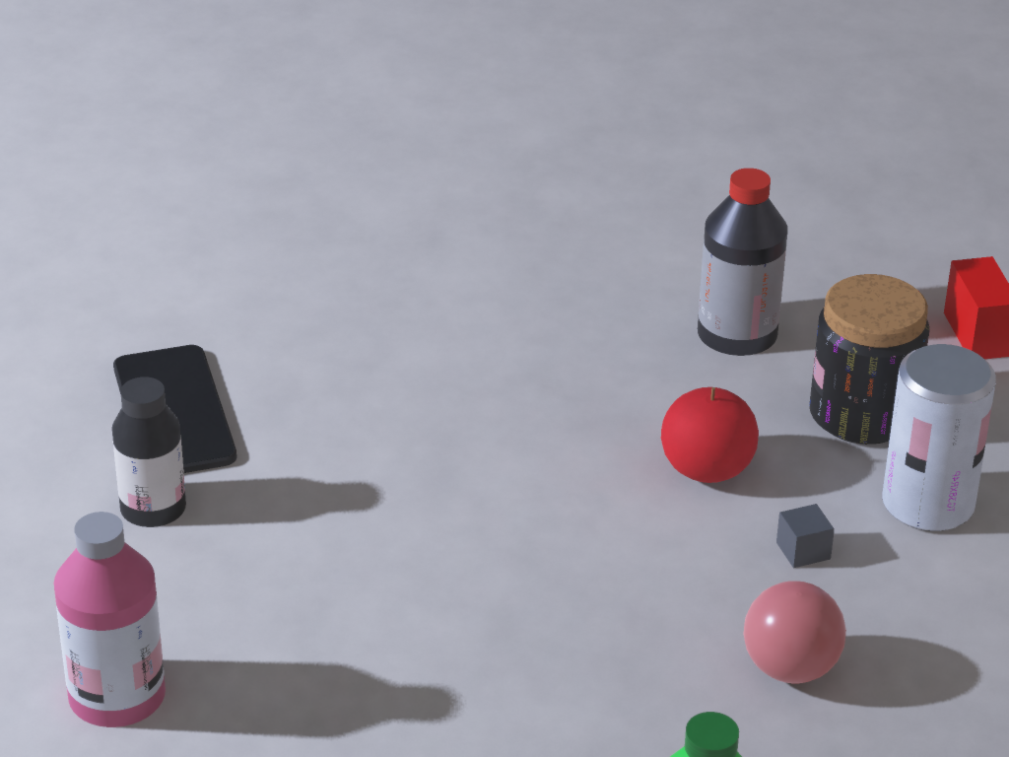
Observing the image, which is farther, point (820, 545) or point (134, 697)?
point (820, 545)

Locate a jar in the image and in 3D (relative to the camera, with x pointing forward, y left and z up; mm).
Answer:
(864, 354), at (1832, -258, 17)

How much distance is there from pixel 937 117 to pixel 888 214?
0.17 metres

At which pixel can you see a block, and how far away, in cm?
(805, 535), 176.2 cm

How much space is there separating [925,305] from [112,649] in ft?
2.10

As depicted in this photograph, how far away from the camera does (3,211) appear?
211.4cm

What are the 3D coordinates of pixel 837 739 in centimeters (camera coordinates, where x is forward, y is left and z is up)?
(164.7, -21.4, -23.2)

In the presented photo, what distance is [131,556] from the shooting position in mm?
1600

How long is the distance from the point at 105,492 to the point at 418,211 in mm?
422

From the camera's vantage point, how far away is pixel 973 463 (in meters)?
1.78

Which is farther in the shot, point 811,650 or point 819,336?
point 819,336

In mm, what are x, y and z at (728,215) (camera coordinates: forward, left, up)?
(1915, -168, 122)

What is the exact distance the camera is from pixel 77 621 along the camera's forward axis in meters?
1.59

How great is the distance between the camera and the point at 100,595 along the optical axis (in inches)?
62.44

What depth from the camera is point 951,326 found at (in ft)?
6.57

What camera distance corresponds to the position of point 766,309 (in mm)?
1950

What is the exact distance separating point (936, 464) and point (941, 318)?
0.886 feet

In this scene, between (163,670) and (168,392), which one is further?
(168,392)

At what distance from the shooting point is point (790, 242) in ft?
6.87
